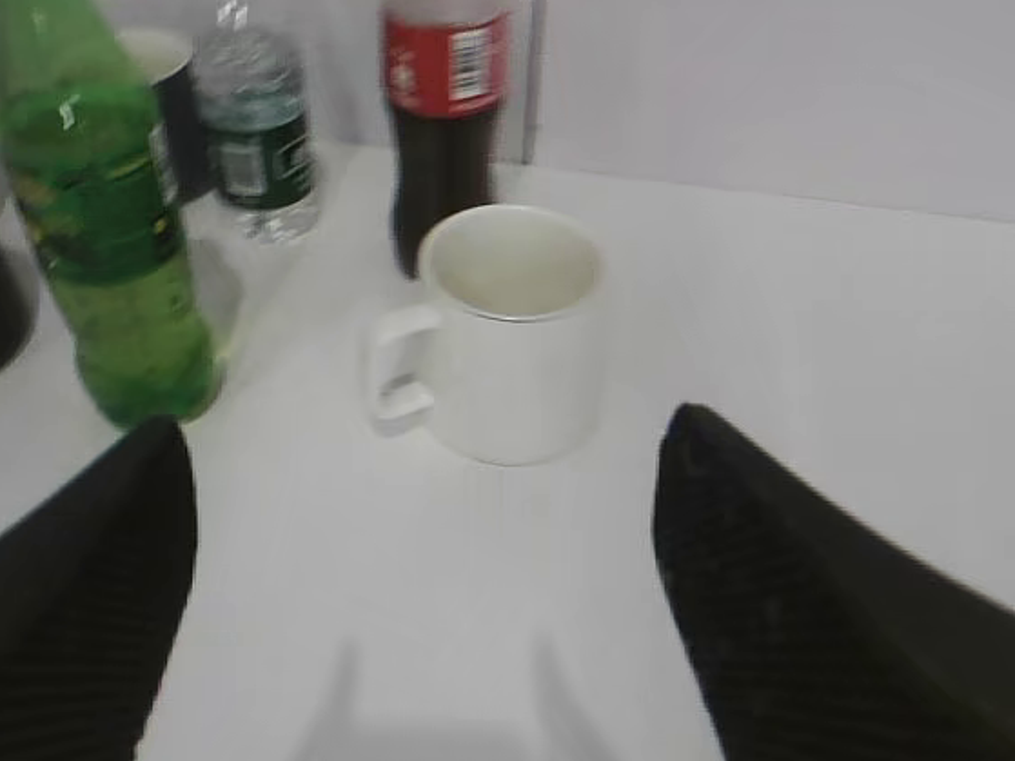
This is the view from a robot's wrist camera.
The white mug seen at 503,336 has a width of 3.6 inches.
